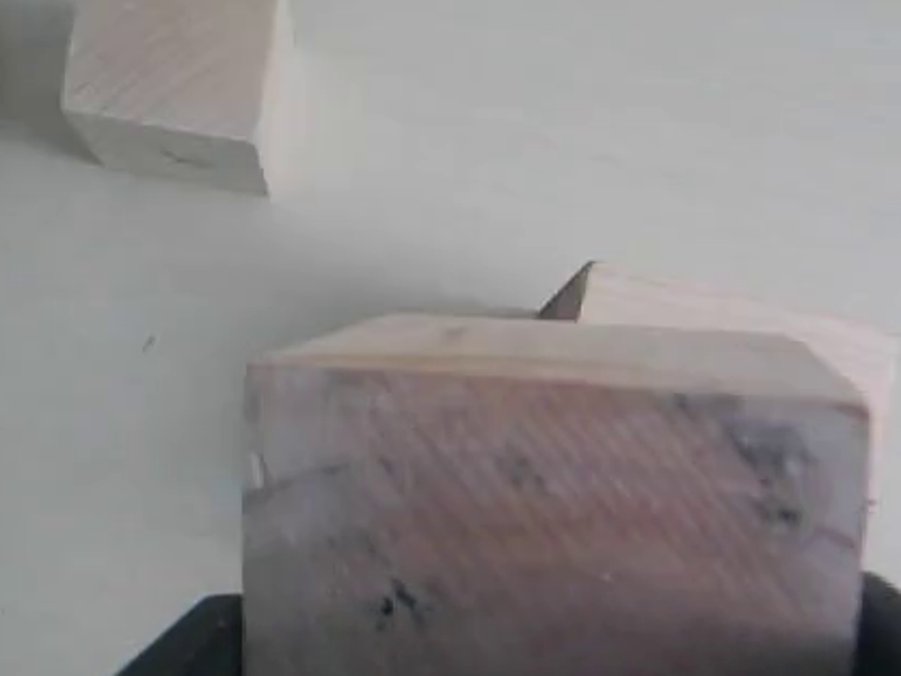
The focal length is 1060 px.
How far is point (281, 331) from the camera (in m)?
0.320
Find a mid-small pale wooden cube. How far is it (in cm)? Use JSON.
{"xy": [184, 31], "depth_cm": 27.4}
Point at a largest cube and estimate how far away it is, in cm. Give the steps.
Pixel: (554, 556)
Edge pixels: (247, 623), (854, 623)
Size in pixels = 854 - 247 = 607 px
True size: about 5.7 cm
Depth = focal length * true size / size in pixels = 1060 * 5.7 / 607 = 10.0 cm
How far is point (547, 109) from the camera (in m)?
0.341
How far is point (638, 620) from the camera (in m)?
0.100
